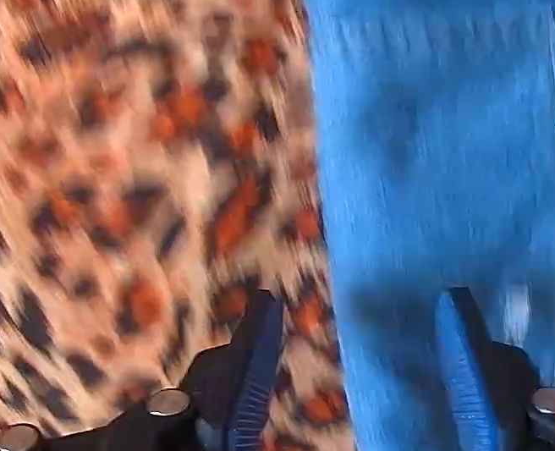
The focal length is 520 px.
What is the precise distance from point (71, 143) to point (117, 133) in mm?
18

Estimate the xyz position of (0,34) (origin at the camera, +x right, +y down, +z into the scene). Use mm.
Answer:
(-113, -71, 178)

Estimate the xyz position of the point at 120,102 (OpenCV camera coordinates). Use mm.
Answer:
(-59, -43, 184)

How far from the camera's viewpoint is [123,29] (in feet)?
0.599

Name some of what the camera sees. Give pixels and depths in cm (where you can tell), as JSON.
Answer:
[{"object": "leopard bed", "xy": [13, 66], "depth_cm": 17.9}, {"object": "folded pants", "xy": [508, 176]}]

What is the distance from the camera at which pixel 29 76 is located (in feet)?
0.589

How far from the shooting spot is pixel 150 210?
0.186 m

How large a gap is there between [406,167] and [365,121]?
0.018 metres

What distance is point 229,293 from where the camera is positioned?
18.8 cm

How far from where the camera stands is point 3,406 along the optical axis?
0.181m

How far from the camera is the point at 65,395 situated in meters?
0.183

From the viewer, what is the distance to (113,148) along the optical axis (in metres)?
0.184

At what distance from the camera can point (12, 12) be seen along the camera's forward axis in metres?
0.178
